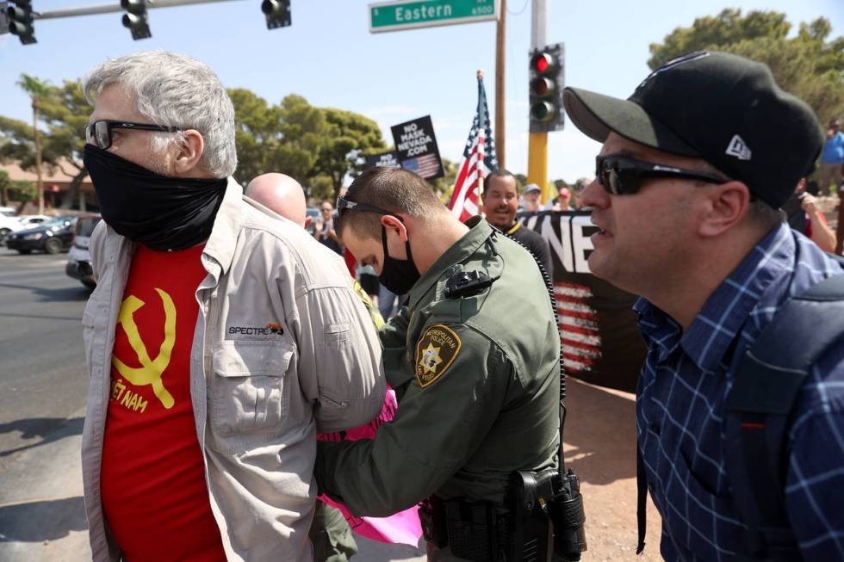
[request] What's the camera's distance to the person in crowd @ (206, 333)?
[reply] Around 95.3 centimeters
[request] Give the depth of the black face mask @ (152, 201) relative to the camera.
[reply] Around 98.1 centimeters
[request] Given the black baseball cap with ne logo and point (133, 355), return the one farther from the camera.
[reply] Point (133, 355)
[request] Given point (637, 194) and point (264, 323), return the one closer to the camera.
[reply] Point (637, 194)
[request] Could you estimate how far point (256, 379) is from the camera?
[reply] Around 95.5 centimeters
